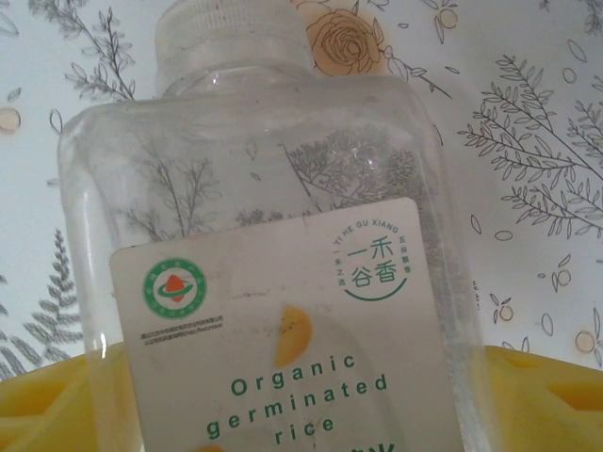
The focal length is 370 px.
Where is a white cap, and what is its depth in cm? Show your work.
Position in the image: (200, 33)
Endpoints: (155, 49), (304, 23)
Apparent size = sqrt((304 - 155)^2 + (49 - 23)^2) = 151 px
Real size ≈ 5.3 cm
Depth = focal length * real size / apparent size = 370 * 5.3 / 151 = 13.0 cm
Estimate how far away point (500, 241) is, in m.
0.139
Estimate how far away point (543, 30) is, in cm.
14.7
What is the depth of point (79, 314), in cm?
11.6
